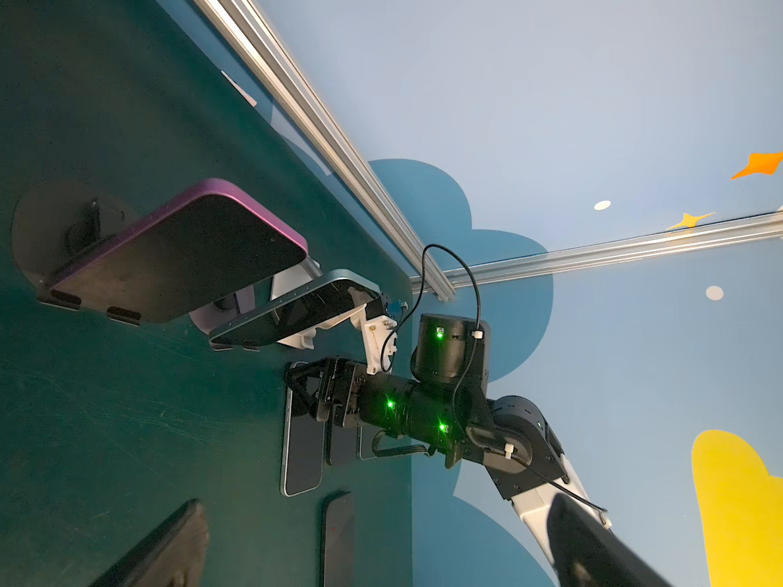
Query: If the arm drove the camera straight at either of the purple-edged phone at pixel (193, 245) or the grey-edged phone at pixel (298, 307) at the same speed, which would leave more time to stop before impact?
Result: the grey-edged phone
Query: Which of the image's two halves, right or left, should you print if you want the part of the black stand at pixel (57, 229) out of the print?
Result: right
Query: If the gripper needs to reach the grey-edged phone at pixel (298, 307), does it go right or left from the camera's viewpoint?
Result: left
